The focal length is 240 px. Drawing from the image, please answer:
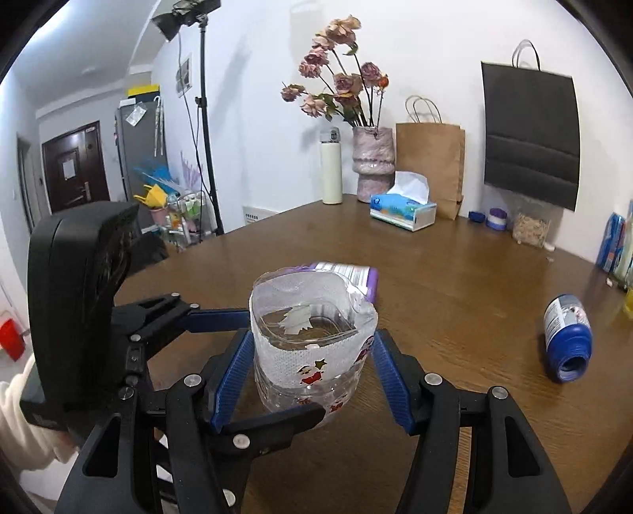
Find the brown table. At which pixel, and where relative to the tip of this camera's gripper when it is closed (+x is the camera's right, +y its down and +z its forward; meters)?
[455, 285], offset (0.209, -0.012, 0.183)

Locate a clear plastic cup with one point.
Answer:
(313, 348)

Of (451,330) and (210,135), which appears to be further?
(210,135)

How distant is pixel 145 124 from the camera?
5.794 ft

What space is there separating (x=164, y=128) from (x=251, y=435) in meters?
2.90

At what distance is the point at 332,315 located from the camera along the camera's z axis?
13.9cm

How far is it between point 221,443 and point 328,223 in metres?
0.53

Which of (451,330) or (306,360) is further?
(451,330)

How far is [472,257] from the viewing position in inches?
15.08

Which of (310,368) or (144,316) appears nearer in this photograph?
(310,368)

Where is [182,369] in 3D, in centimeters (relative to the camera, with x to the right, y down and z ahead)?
(-13.5, 10.4, 21.0)

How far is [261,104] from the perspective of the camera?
0.96 meters

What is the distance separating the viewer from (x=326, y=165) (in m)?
0.66

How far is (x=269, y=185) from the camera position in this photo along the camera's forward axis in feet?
3.83

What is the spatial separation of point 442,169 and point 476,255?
292mm

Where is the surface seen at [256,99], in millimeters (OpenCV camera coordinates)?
(-278, -839, 970)

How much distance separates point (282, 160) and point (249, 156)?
0.881ft

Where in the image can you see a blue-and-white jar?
[566, 336]

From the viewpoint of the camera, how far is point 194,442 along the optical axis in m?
0.05

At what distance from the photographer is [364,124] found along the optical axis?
2.002 ft
